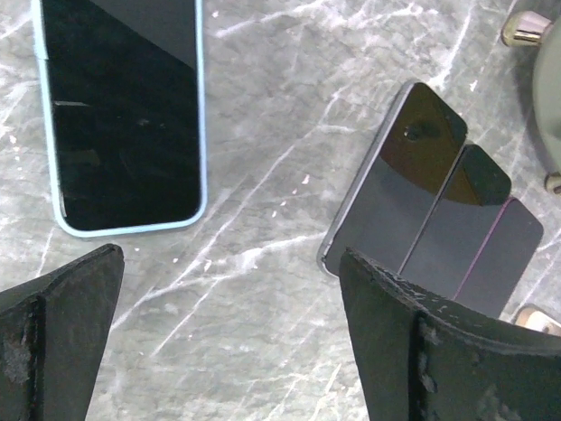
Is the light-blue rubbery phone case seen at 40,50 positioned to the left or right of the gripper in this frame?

Confirmed: left.

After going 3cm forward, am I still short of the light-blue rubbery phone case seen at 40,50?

Yep.

